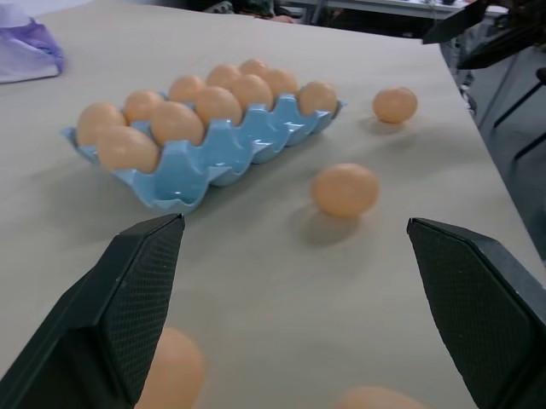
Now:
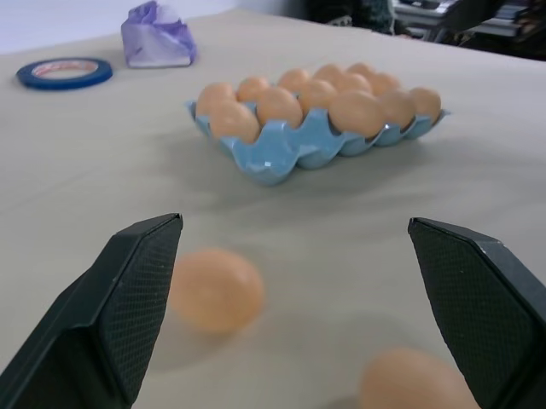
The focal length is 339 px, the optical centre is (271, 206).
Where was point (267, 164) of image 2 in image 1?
[176, 193]
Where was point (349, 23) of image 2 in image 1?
[230, 9]
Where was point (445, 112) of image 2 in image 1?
[342, 104]
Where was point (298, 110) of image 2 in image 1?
[198, 124]
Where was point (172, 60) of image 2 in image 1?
[33, 72]
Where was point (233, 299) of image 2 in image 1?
[172, 380]
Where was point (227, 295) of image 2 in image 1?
[164, 378]
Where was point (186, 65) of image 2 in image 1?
[53, 75]
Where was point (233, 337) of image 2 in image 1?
out of view
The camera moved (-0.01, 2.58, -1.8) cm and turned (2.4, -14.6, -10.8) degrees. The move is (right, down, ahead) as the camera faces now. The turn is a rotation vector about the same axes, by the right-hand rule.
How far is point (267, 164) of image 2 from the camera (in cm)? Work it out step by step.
Same point in image 1: (176, 193)
Lens distortion: small
Without the rotation = (176, 193) rotated by (-2.4, 14.6, 10.8) degrees = (267, 198)
Shift in y = 198 − 164 = 34 px
Pixels from centre = 198 − 206 = -8 px
Depth = (focal length × move down − pixels from centre × move ahead) / shift = (339 × 2.58 − (-8) × (-1.8)) / 34 = (874.62 − 14.4) / 34 = 860.22 / 34 = 25.3 cm
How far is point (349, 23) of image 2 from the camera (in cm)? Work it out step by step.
Same point in image 1: (230, 9)
Lens distortion: small
Without the rotation = (230, 9) rotated by (-2.4, 14.6, 10.8) degrees = (353, 29)
Shift in y = 29 − 23 = 6 px, too small to triangulate
Depth ≈ 113.0 cm
